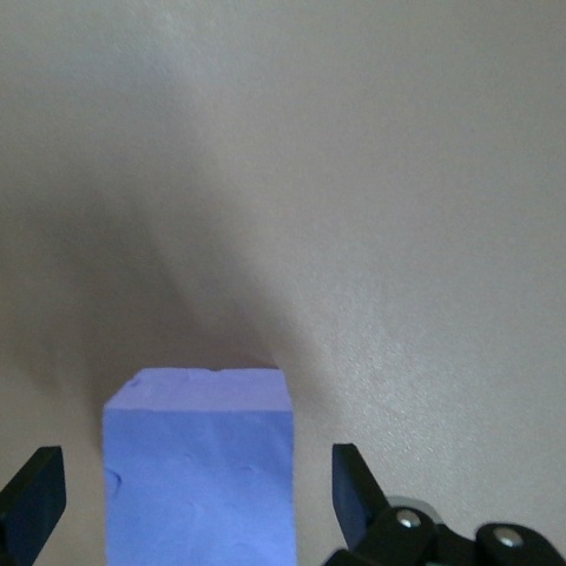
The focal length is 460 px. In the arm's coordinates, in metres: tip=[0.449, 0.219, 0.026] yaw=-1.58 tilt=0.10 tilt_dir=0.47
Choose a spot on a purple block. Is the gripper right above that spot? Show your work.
Purple block: at (199, 472)
Where the gripper would land: (199, 450)
Gap right in the picture ≈ 0.002 m
Gap up in the picture ≈ 0.003 m
Picture right, in the arm's axes = (cos(yaw), sin(yaw)) = (cos(-1.58), sin(-1.58)) = (-0.009, -1.000)
Picture up, in the arm's axes = (-sin(yaw), cos(yaw)) = (1.000, -0.009)
Move = gap right × picture right + gap up × picture up = 0.002 × (-0.009, -1.000) + 0.003 × (1.000, -0.009) = (0.003, -0.002) m
Target = tip + move = (0.449, 0.219) + (0.003, -0.002) = (0.452, 0.217) m
Distance to move = √(0.003² + (-0.002)²) = 0.004 m
Lined up (within 0.02 m)? 0.004 < 0.02, so yes
